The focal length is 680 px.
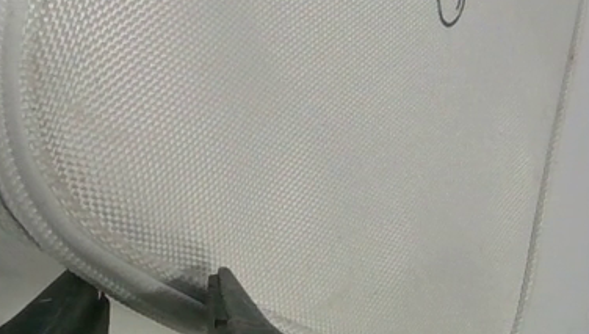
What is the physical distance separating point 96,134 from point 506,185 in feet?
0.58

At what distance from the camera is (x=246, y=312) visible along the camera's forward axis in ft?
0.36

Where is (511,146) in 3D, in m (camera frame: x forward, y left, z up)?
(0.261, -0.076, 0.007)

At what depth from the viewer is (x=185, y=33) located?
0.452 ft

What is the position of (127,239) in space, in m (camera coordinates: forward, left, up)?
(0.129, 0.033, -0.014)

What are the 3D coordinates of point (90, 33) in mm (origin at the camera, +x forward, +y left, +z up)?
(120, 37, 24)

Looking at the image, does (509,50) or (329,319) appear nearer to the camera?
(329,319)

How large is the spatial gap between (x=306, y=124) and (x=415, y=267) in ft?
0.22

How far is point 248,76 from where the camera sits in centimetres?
15.4

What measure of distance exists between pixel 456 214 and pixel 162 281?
12.3cm

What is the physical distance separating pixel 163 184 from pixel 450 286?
125 millimetres

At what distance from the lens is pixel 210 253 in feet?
0.48

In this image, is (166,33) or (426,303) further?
(426,303)

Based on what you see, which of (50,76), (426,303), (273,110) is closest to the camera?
(50,76)

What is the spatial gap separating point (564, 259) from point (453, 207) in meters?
0.42

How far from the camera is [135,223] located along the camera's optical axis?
13.0 centimetres

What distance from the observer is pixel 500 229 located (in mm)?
256

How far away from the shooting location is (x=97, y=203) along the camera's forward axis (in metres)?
0.12

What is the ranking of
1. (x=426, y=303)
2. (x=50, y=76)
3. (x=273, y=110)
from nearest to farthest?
(x=50, y=76)
(x=273, y=110)
(x=426, y=303)

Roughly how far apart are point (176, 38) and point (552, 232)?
500 mm

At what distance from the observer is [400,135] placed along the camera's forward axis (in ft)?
0.67

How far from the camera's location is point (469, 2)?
23.3 centimetres
